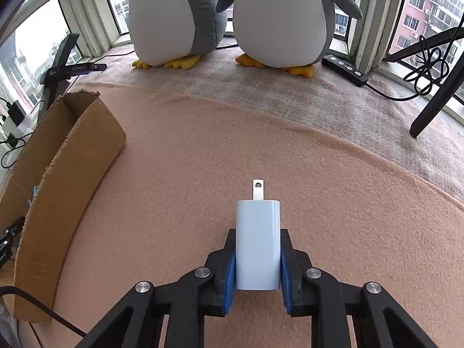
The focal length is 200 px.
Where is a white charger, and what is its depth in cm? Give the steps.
Pixel: (257, 223)
Opposite edges: (236, 234), (280, 234)
Apparent span = 280 - 236 = 44 px
True span ≈ 2.3 cm
Depth = focal length * true span / apparent span = 200 * 2.3 / 44 = 10.5 cm
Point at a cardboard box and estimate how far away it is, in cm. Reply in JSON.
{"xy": [95, 139], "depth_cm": 13.6}
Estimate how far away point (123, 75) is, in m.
0.263
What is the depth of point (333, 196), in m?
0.138
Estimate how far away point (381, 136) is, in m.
0.163
